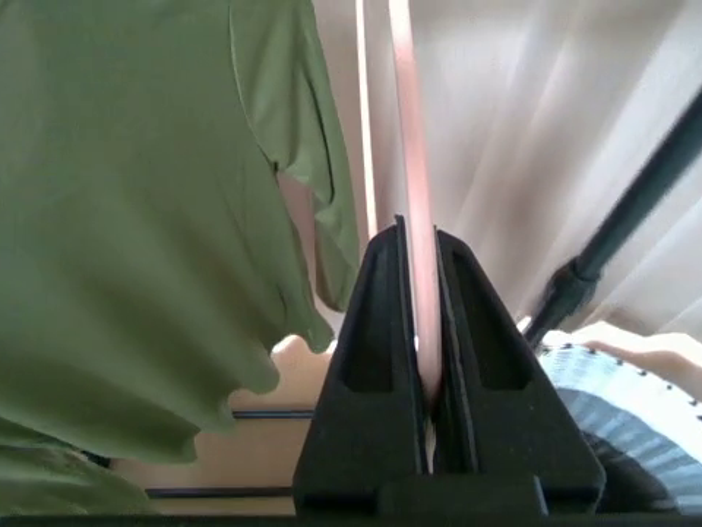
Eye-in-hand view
Depth to the spot at (x=625, y=123), please.

54.6 cm from the camera.

Which is the far one, the spot at (x=623, y=450) or the spot at (x=632, y=293)?

The spot at (x=632, y=293) is more distant.

Determine whether the spot at (x=158, y=435) or the spot at (x=664, y=406) is closer to the camera.

The spot at (x=158, y=435) is closer.

